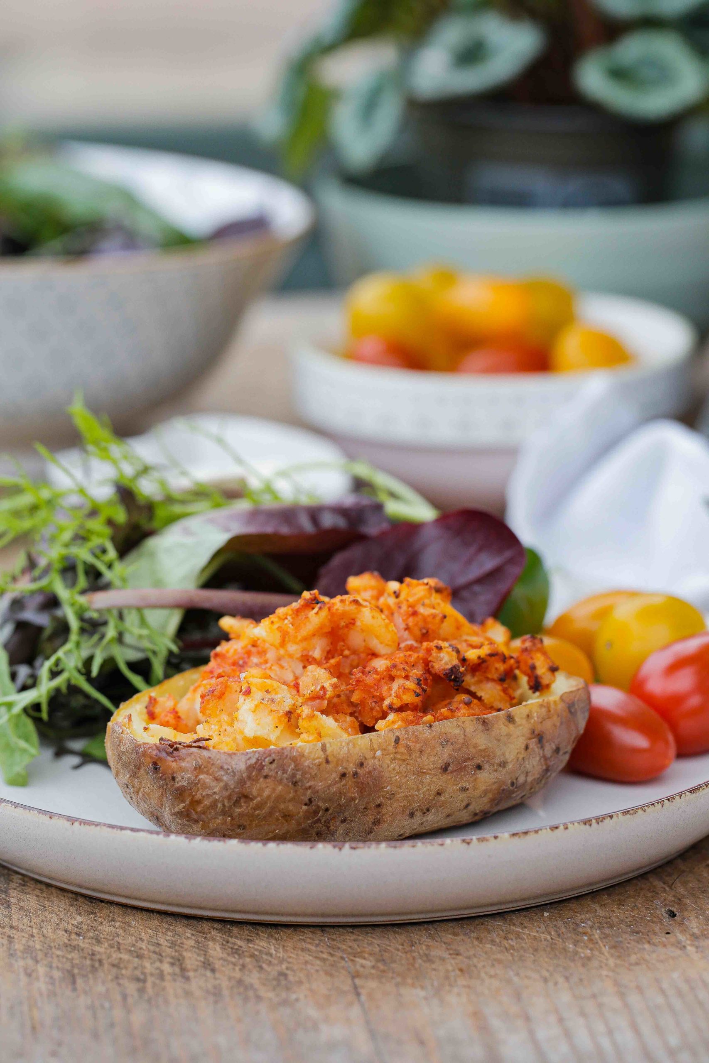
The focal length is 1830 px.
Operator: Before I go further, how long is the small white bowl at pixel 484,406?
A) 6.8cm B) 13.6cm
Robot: B
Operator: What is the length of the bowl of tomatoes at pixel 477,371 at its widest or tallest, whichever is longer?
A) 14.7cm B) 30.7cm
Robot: A
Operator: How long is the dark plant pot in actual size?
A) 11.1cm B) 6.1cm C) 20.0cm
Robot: A
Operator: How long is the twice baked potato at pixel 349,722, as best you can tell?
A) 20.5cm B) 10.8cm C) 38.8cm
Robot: B
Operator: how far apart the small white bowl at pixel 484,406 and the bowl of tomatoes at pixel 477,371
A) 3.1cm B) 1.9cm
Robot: A
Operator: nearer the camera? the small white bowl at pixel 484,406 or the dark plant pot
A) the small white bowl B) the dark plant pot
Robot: A
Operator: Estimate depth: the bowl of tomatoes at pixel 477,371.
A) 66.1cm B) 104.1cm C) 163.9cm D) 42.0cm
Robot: A
